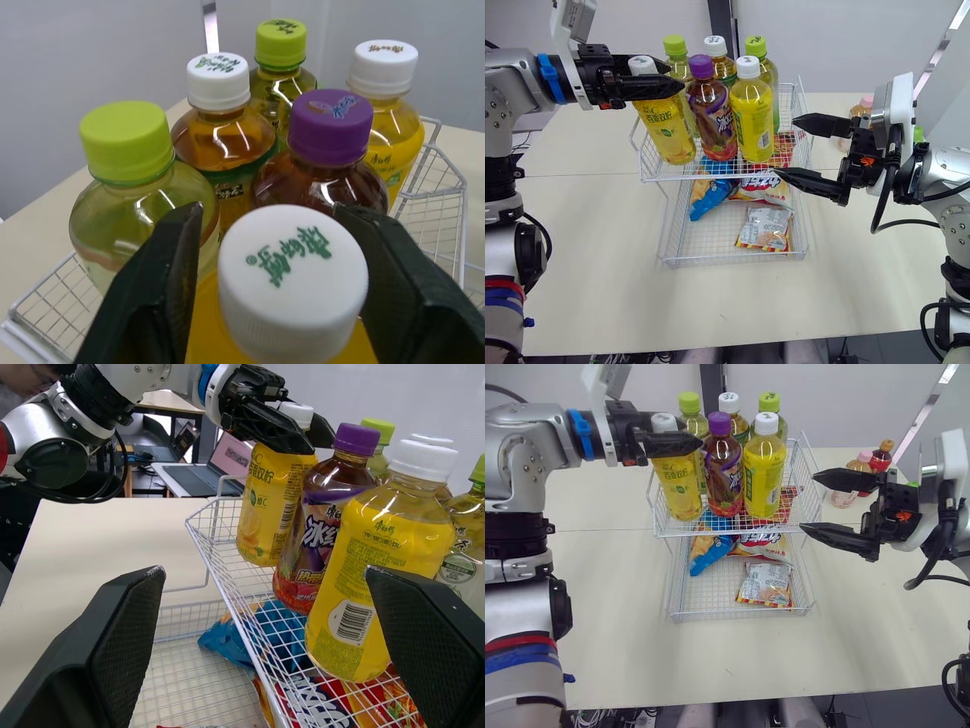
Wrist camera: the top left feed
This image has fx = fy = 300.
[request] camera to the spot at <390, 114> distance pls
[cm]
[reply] 16.1 cm
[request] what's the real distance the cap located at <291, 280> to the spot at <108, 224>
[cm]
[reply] 8.1 cm
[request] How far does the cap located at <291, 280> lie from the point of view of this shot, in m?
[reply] 0.064 m
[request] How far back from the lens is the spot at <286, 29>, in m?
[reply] 0.181 m
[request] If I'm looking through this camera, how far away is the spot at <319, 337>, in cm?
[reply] 6.1 cm
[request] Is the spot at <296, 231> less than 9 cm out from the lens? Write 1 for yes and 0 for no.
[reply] 1
